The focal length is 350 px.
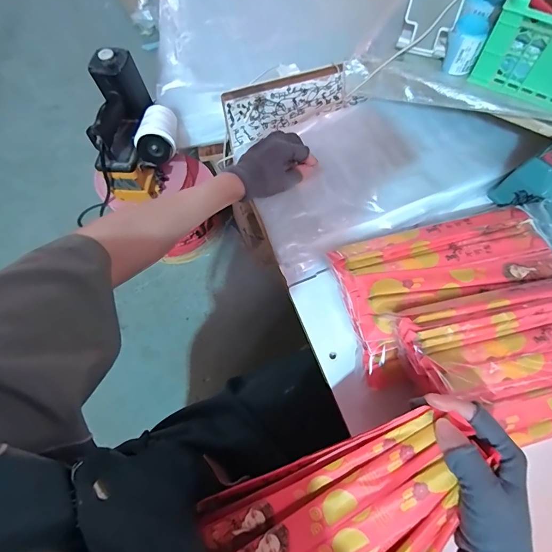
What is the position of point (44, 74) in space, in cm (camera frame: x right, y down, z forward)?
(-84.4, -73.9, 132.4)

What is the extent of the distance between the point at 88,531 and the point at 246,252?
2.739 feet

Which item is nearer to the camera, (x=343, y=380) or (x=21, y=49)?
(x=343, y=380)

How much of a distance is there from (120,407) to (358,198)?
0.756m

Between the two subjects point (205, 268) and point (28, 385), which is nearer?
point (28, 385)

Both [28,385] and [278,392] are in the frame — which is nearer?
[28,385]

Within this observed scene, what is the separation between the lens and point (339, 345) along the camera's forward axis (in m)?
0.439

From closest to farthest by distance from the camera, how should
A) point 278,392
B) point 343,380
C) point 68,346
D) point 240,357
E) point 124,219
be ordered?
1. point 68,346
2. point 124,219
3. point 343,380
4. point 278,392
5. point 240,357

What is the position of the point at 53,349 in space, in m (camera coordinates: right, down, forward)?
(-0.155, 0.051, 0.262)

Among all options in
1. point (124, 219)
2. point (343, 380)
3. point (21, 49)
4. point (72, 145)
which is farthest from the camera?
point (21, 49)

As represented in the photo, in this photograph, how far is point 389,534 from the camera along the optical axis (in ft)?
0.945

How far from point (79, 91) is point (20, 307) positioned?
135.5cm

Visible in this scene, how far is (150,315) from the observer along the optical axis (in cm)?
96.6

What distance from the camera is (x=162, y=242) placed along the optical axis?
412 mm

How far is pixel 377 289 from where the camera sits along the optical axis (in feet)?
1.346

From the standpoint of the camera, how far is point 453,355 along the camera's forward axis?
36.2cm

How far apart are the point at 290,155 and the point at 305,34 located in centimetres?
50.2

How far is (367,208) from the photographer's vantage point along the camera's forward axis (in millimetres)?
486

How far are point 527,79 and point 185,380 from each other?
2.918 ft

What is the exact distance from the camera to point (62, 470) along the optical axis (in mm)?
206

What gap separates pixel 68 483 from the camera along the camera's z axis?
205 mm

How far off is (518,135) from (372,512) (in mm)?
564

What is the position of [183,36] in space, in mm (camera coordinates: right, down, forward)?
(-204, -533, 779)
